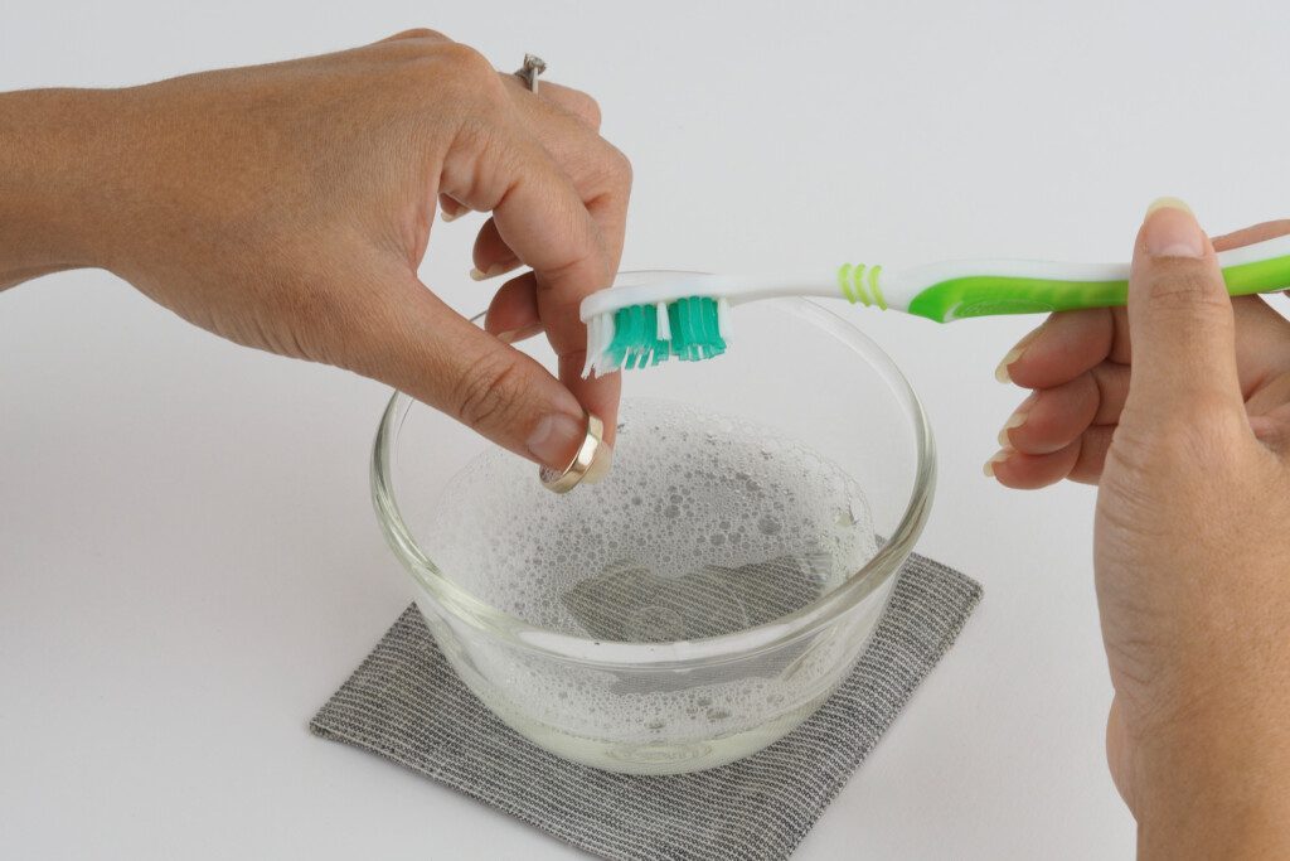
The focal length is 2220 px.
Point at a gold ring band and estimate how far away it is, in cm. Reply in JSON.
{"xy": [577, 462], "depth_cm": 47.8}
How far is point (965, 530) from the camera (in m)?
0.580
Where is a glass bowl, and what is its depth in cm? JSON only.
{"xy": [689, 579], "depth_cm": 53.9}
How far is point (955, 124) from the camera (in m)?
0.712
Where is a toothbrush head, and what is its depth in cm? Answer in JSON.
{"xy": [656, 333], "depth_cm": 47.6}
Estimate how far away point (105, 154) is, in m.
0.476
